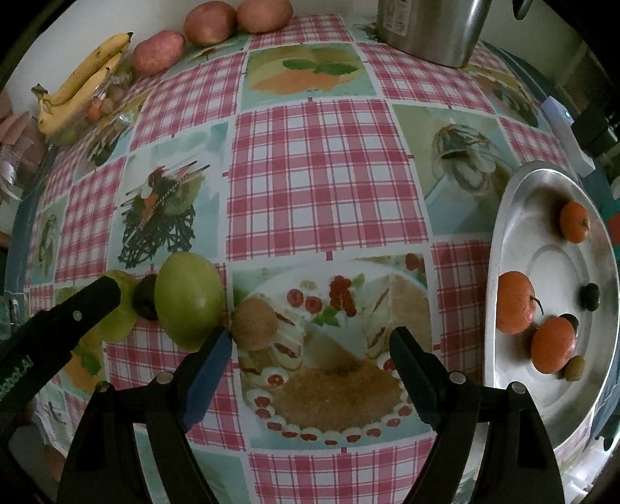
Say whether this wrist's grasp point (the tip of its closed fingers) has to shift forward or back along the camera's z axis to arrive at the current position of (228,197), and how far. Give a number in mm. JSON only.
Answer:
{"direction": "forward", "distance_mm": 19}

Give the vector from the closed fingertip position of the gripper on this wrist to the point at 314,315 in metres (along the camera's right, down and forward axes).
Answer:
(0.002, -0.010, 0.001)

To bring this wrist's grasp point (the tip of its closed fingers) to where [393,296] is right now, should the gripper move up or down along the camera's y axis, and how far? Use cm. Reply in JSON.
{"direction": "up", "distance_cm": 2.0}

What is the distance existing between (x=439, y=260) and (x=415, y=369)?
3.03 inches

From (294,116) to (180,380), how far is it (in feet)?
0.594

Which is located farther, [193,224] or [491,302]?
[193,224]

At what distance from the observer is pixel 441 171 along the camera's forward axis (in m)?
0.139

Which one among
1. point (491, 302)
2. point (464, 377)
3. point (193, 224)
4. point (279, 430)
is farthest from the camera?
point (193, 224)

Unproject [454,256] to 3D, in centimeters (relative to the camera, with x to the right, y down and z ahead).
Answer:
(9.1, -0.7, 12.9)

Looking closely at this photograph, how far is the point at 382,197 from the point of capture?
0.139 m

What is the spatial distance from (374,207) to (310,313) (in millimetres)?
74

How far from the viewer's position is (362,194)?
0.460 ft

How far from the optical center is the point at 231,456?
4.56 inches

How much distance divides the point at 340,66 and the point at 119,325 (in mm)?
278

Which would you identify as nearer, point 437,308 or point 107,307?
point 107,307

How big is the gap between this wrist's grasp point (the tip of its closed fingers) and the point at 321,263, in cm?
3.9

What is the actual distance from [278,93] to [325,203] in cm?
11.7

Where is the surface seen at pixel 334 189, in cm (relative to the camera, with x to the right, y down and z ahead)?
(1.6, -4.8, 14.2)

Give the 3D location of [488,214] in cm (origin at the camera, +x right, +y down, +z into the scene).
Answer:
(12.8, -3.7, 13.1)

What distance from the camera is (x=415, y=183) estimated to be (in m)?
0.139

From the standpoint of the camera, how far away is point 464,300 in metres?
0.124

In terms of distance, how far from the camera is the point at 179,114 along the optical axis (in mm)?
171

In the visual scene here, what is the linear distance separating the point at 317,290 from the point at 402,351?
58 mm

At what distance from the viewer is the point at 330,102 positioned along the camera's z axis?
0.156 m

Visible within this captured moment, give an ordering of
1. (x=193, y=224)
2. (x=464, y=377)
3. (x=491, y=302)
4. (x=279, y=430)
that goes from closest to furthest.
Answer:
(x=464, y=377)
(x=491, y=302)
(x=279, y=430)
(x=193, y=224)

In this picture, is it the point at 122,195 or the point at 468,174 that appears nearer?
the point at 468,174

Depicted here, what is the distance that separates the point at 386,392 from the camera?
0.389ft
